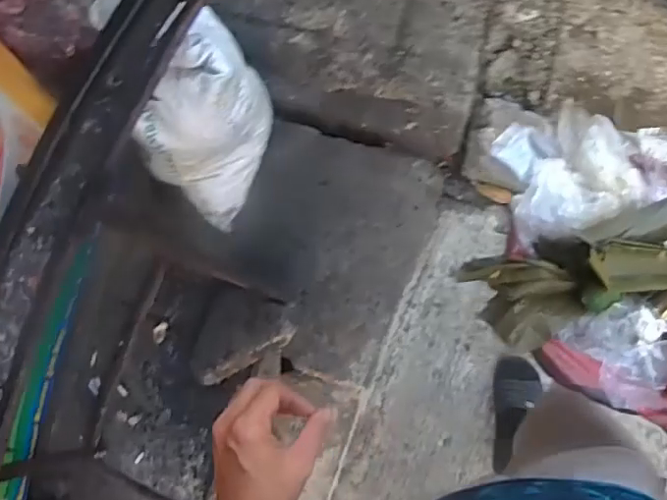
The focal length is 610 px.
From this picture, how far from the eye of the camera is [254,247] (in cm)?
142.1

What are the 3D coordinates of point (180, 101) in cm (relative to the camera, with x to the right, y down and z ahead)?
(-31.5, -29.4, 117.3)

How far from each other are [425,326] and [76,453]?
0.875 m

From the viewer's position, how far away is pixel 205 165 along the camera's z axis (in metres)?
1.364

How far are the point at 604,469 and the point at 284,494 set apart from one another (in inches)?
13.18

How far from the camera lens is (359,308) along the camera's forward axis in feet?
4.504

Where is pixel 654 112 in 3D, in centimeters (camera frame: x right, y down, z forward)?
(82.2, -35.1, 136.9)

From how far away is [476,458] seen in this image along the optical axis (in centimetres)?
126.6

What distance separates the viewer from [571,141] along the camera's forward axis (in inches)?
22.40

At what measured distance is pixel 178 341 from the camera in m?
1.391

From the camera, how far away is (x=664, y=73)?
4.486 ft

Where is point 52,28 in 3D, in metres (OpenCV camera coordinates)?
(-0.468, -0.346, 0.860)

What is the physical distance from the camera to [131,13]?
2.551ft

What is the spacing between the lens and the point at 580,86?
4.780 feet
